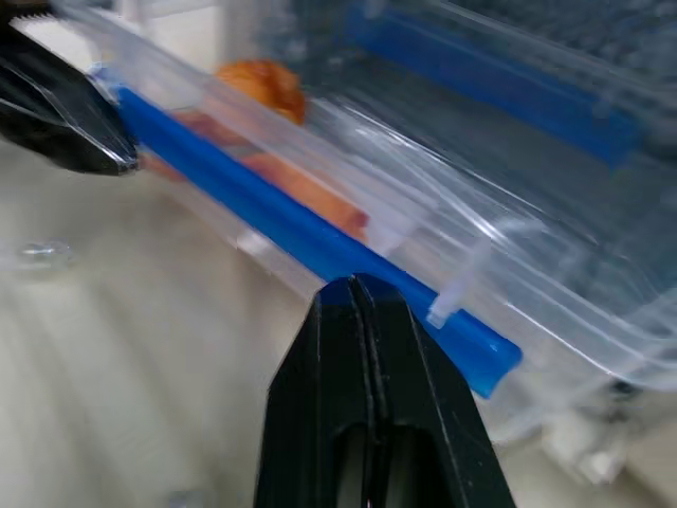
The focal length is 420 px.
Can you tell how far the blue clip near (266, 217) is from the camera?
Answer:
0.13 metres
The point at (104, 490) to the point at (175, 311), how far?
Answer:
0.07 metres
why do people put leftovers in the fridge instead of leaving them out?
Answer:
The cold slows the growth of bacteria, so the food stays safe to eat for longer.
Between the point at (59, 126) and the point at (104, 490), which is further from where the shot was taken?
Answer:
the point at (104, 490)
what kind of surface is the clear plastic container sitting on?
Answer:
A pale, smooth, flat surface
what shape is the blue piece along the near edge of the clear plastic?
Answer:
Long, narrow bar
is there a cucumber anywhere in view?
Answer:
No
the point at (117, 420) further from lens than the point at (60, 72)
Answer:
yes
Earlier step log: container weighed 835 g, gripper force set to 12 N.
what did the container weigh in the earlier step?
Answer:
The container weighed 835 g.
